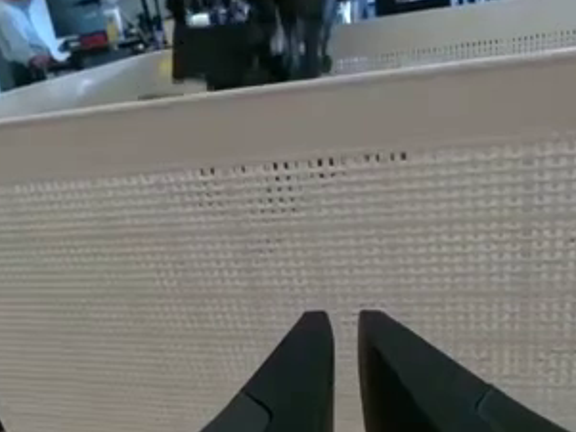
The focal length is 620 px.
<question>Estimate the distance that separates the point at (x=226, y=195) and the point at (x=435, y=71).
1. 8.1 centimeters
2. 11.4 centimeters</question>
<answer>1</answer>
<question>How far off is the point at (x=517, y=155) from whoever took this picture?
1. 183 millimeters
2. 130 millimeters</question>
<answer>1</answer>
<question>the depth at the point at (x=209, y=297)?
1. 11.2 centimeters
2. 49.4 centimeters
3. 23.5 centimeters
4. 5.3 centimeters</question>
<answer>3</answer>
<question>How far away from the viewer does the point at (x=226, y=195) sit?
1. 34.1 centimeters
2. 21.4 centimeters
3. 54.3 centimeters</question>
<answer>2</answer>
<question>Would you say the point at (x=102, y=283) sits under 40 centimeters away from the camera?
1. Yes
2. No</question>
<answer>1</answer>
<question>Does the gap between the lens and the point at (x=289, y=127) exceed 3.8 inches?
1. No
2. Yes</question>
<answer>2</answer>
